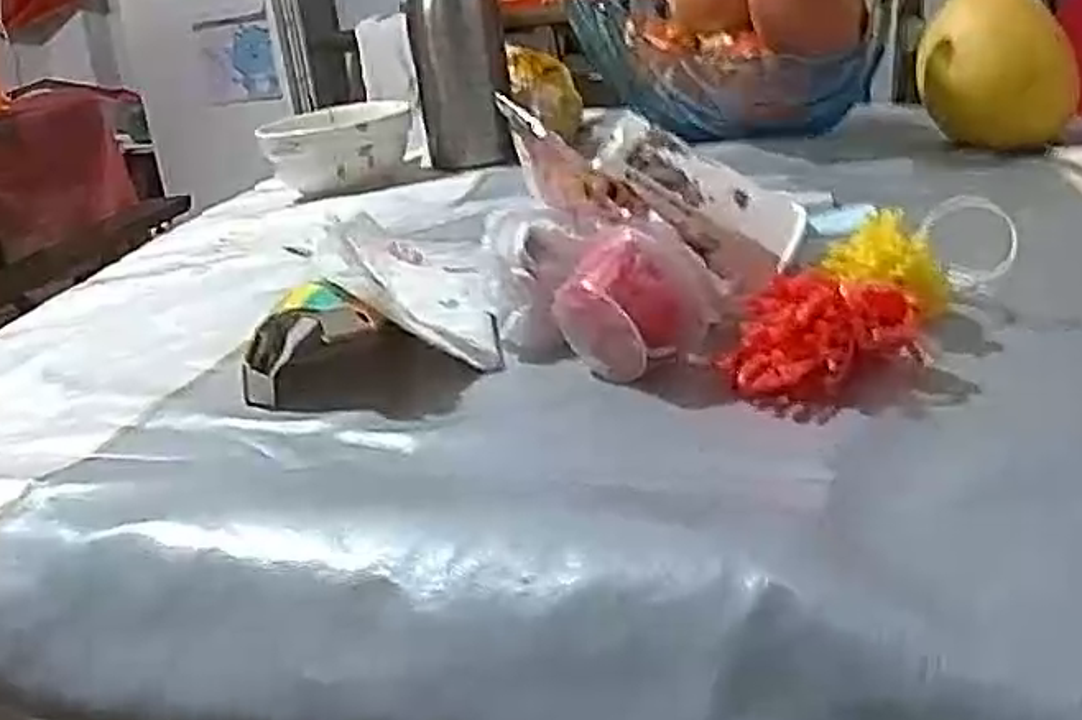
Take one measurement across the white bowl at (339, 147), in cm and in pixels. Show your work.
Physical span: about 11.0 cm
Edges: (267, 162), (410, 139)
Span in pixels = sqrt((410 - 267)^2 + (162 - 139)^2) = 145 px
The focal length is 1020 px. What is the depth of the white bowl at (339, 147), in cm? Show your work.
Depth = focal length * physical span / span in pixels = 1020 * 11.0 / 145 = 77.4 cm
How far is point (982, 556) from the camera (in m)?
0.204
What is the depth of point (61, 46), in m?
3.009
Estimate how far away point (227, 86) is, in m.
2.737
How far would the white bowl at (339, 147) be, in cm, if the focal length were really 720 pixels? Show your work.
Depth = focal length * physical span / span in pixels = 720 * 11.0 / 145 = 54.6 cm
